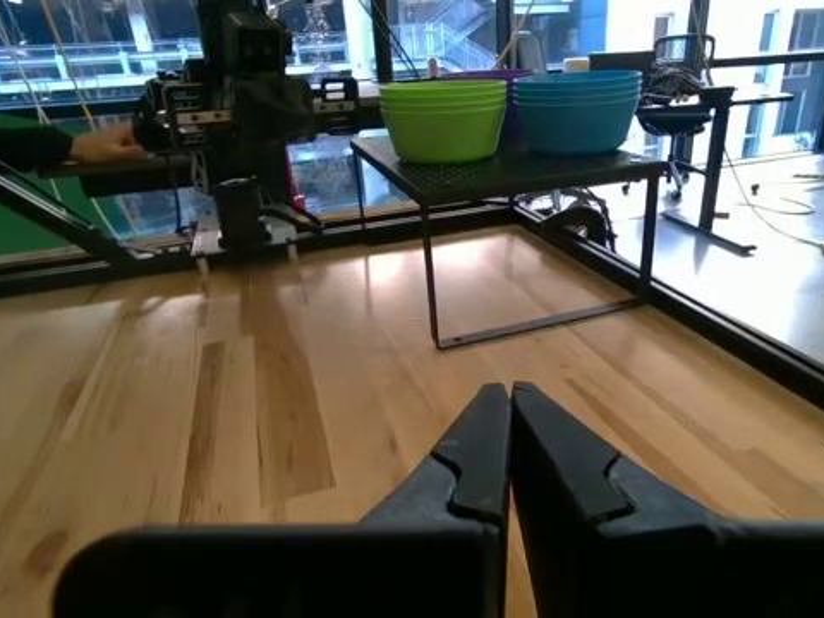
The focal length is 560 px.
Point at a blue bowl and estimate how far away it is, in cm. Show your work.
Position in the image: (570, 129)
Edges: (525, 130), (631, 125)
Size in pixels = sqrt((631 - 525)^2 + (130 - 125)^2) = 106 px
Real size ≈ 9.7 cm
Distance = focal length * real size / size in pixels = 560 * 9.7 / 106 = 51.2 cm
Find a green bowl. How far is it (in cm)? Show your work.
Position in the image: (436, 136)
Edges: (389, 138), (501, 133)
Size in pixels = sqrt((501 - 389)^2 + (138 - 133)^2) = 112 px
Real size ≈ 10.8 cm
Distance = focal length * real size / size in pixels = 560 * 10.8 / 112 = 54.0 cm
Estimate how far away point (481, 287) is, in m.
0.600
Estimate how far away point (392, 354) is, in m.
0.476
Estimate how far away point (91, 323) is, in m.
0.558
